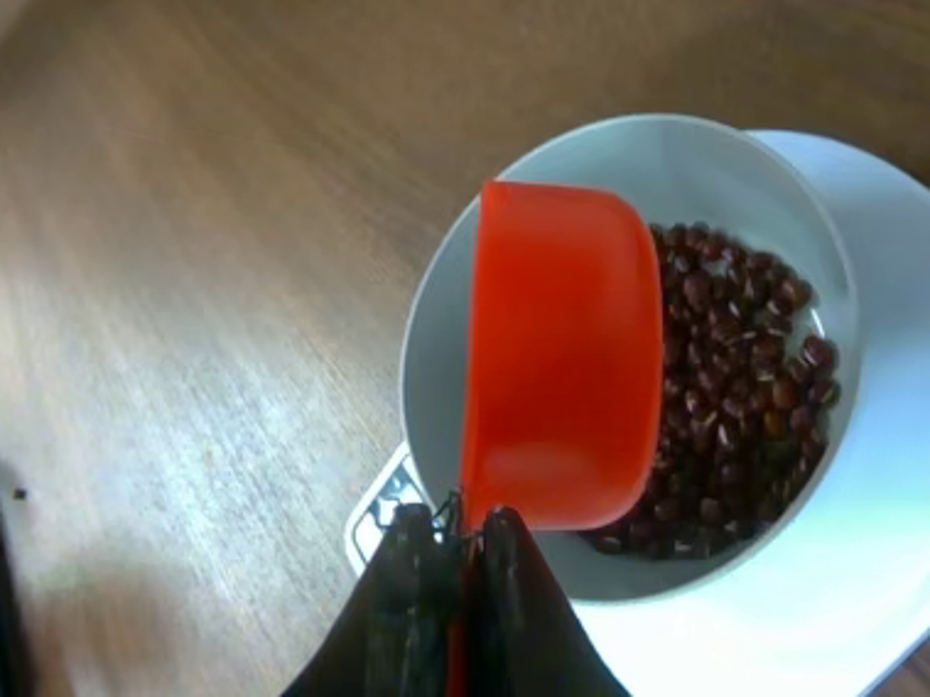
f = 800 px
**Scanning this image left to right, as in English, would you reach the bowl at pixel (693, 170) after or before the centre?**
After

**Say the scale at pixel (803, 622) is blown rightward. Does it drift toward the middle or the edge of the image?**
The edge

